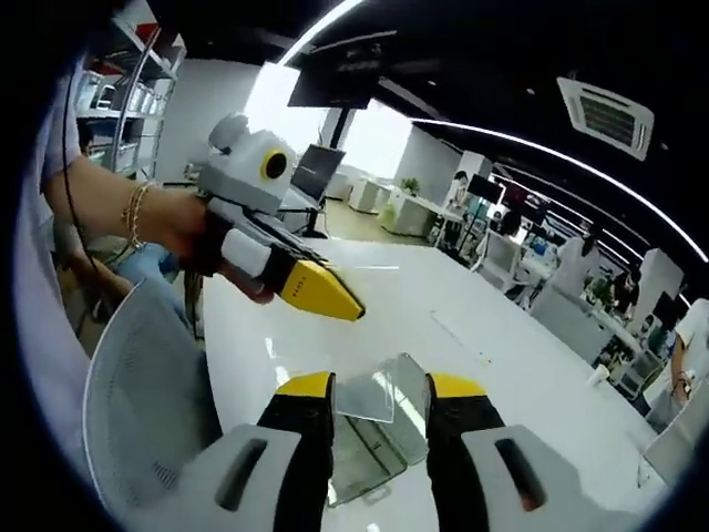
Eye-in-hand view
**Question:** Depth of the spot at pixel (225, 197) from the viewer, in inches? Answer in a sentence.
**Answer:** In camera coordinates, the spot at pixel (225, 197) has a depth of 6 inches.

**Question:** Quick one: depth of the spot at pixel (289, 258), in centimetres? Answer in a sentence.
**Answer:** Looking through the camera, the spot at pixel (289, 258) is about 13 centimetres away.

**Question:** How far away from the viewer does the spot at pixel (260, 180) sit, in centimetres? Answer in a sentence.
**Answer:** Seen from the camera, the spot at pixel (260, 180) lies at a depth of 16 centimetres.

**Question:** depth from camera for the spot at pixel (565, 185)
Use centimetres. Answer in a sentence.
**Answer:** The estimated depth of the spot at pixel (565, 185) from the camera is 380 centimetres.

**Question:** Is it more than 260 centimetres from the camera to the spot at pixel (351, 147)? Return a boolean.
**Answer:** True

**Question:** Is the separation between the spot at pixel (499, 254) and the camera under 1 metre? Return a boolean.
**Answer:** False

